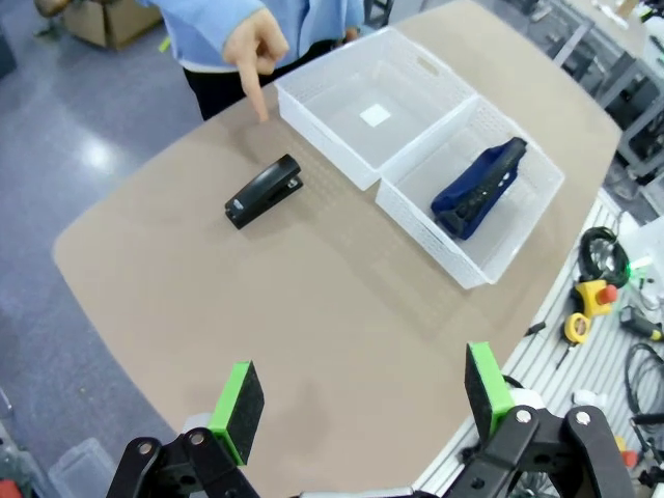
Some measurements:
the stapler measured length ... 12 centimetres.
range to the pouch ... 49 centimetres.
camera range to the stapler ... 49 centimetres.
